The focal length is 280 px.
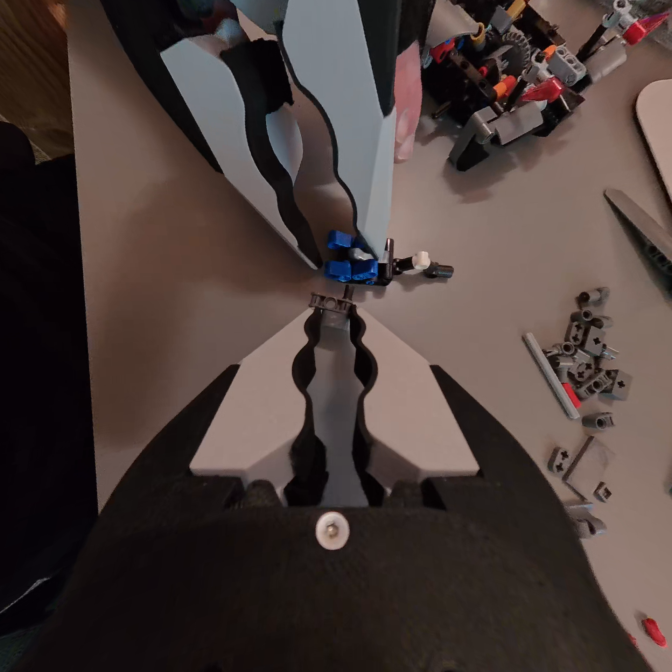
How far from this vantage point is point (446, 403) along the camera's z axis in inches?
3.15

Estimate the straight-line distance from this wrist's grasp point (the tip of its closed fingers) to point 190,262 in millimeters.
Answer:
93

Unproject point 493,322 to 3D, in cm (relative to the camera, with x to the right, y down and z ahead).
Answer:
(9.8, -0.9, 17.6)

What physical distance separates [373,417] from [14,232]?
12.86 inches

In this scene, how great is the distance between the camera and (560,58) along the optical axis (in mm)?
169

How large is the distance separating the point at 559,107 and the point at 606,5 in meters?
0.150

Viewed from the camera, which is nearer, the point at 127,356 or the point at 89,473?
the point at 127,356

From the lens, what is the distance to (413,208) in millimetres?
185

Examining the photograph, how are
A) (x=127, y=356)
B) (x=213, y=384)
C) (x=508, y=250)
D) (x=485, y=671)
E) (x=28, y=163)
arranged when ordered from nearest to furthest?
(x=485, y=671)
(x=213, y=384)
(x=127, y=356)
(x=508, y=250)
(x=28, y=163)

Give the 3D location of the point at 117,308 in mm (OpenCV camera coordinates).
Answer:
(-124, -15, 160)

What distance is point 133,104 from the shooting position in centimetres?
18.1

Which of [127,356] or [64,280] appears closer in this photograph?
[127,356]

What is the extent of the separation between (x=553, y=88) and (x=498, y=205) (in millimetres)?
60

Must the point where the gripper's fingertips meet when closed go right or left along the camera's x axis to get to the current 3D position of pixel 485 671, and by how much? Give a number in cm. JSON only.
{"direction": "right", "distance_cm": 1.9}

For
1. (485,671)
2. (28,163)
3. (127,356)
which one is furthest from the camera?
(28,163)

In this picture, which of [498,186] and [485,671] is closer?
[485,671]

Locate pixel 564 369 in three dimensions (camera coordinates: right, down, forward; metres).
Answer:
(0.136, 0.020, 0.168)

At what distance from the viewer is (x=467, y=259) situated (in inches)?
7.15

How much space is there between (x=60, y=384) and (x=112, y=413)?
85 millimetres

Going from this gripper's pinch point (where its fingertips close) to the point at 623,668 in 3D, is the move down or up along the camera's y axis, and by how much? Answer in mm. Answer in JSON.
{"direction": "down", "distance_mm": 61}

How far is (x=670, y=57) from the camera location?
222mm

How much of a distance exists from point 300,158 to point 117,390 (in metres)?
0.162

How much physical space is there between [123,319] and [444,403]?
6.79 inches

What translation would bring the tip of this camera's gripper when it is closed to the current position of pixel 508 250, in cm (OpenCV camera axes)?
(11.2, -4.1, 3.2)

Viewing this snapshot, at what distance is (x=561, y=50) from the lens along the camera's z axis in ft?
0.562

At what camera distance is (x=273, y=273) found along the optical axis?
0.559ft

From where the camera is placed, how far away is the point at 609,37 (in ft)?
0.590
